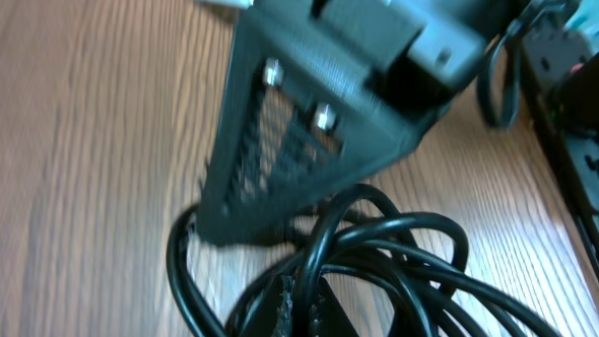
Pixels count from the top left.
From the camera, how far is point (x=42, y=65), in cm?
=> roughly 36.6 cm
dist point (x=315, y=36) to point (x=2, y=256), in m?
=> roughly 0.339 m
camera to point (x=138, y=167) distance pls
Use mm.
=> roughly 314 mm
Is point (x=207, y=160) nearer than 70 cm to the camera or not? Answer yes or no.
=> yes
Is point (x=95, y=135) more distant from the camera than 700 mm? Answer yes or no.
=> no
